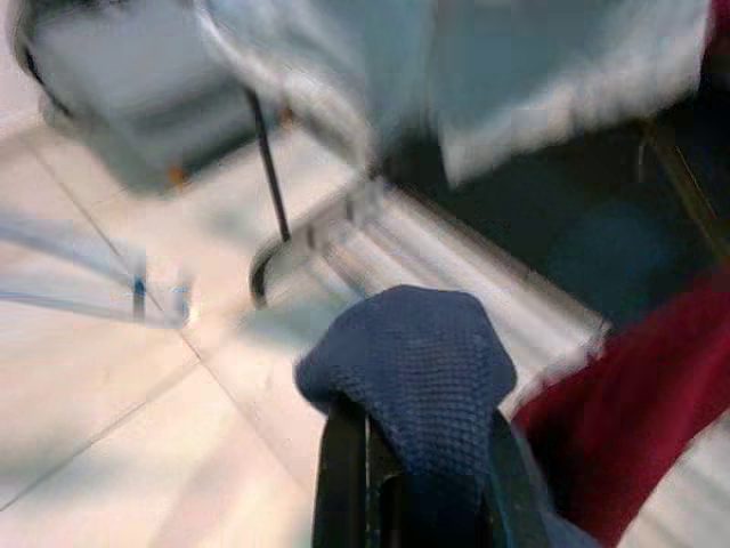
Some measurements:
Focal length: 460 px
Query: Pixel (289, 292): less than 170 cm from camera?
[A] No [B] Yes
Result: B
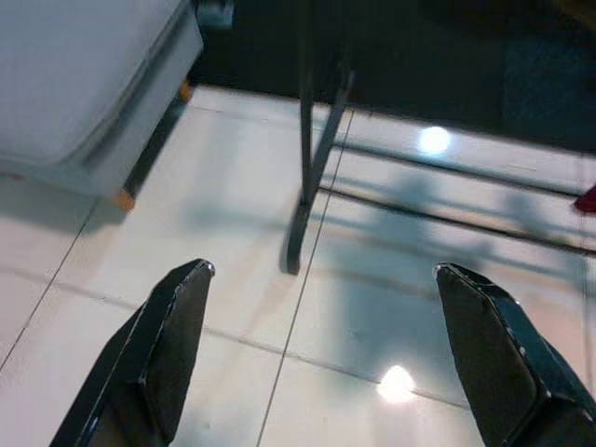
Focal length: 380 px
Query: Pixel (258, 166): less than 200 cm from camera?
[A] Yes [B] No
Result: A
